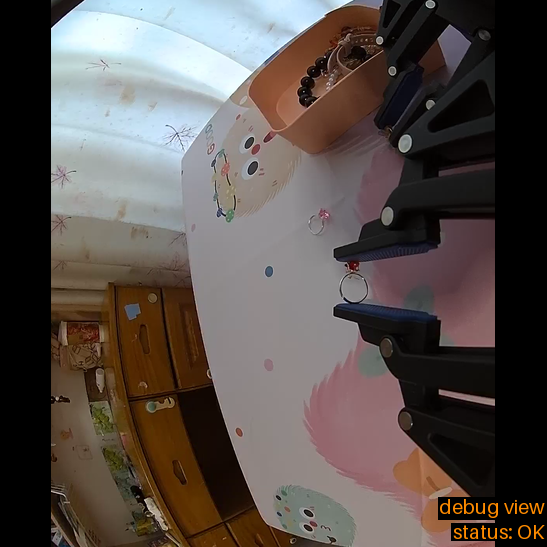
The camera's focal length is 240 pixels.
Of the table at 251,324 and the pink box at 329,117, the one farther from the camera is the table.
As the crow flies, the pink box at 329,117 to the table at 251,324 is twenty-one centimetres.
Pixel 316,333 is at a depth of nineteen centimetres.
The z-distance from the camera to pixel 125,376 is fifty-three centimetres.
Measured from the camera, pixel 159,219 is forty-six centimetres away.
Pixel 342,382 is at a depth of seventeen centimetres.
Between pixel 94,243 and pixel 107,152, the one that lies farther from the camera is pixel 94,243.
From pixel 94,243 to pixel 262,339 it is forty-eight centimetres.
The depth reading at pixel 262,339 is twenty-three centimetres.
